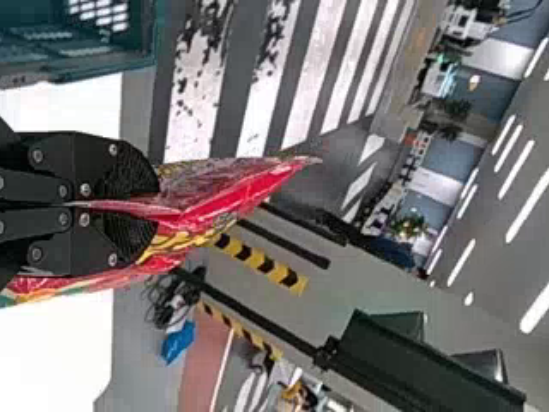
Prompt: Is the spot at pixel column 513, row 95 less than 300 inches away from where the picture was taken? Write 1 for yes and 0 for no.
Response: 0

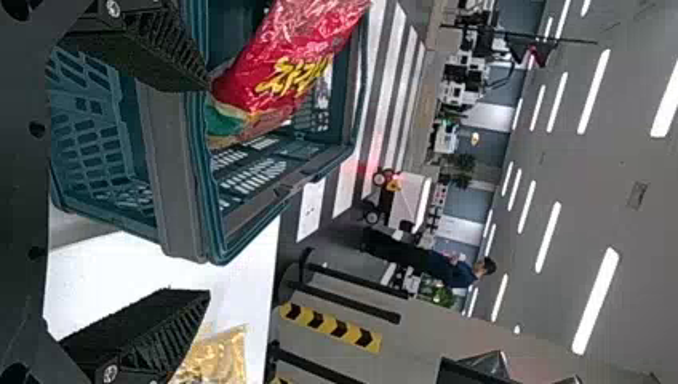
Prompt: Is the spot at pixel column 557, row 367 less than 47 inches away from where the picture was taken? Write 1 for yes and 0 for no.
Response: 0

